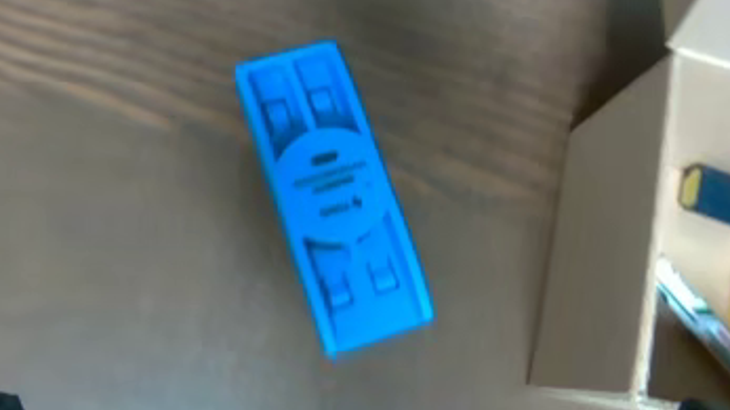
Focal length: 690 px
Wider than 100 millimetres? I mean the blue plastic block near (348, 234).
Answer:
No.
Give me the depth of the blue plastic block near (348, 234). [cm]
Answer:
30.5 centimetres.
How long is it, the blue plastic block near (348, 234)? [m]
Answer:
0.141 metres.
